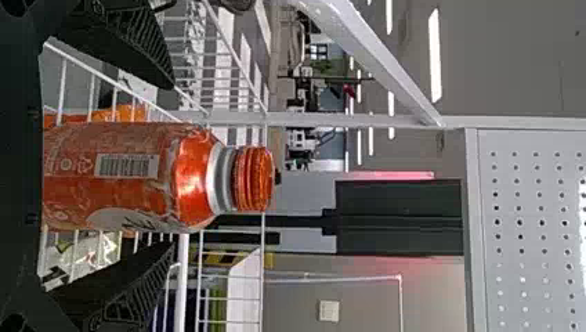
What's the 3D distance the surface at x=408, y=47 to the orange bottle near x=131, y=177? (in m) Return JSON.
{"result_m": 5.61}
How far away does the orange bottle near x=131, y=177 sit from the point where this was shot? (in m) Return JSON.
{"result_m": 0.14}
Is the surface at x=485, y=267 further away from the camera than the surface at x=384, y=281? Return JSON.
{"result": false}
The surface at x=509, y=158 or the surface at x=408, y=47: which one is farther away from the camera? Return JSON.
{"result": "surface at x=408, y=47"}
how far is it the surface at x=485, y=267 to the surface at x=509, y=158
(in m) Return JSON.
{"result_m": 0.13}
